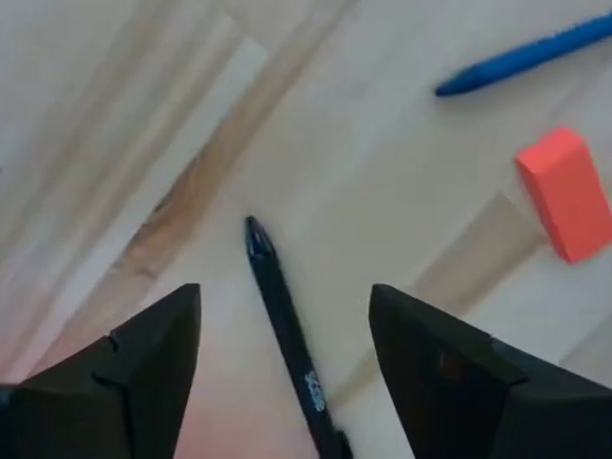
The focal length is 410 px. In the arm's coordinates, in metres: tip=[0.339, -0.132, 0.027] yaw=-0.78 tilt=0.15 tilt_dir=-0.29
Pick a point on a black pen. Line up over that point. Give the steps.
Black pen: at (283, 323)
Going straight down, the gripper lands at: (269, 256)
Error right in the image ≈ 0.006 m
Error up in the image ≈ -0.027 m
Image right, in the arm's axes = (cos(yaw), sin(yaw)) = (cos(-0.78), sin(-0.78)) = (0.711, -0.703)
Image up, in the arm's axes = (-sin(yaw), cos(yaw)) = (0.703, 0.711)
Move = error right · image right + error up · image up = 0.006 · (0.711, -0.703) + (-0.027) · (0.703, 0.711) = (-0.015, -0.023) m
Goal = tip + move = (0.339, -0.132) + (-0.015, -0.023) = (0.324, -0.155) m
Distance to move = √((-0.015)² + (-0.023)²) = 0.027 m
Lined up before moving (within 0.02 m)? 0.027 ≥ 0.02, so no
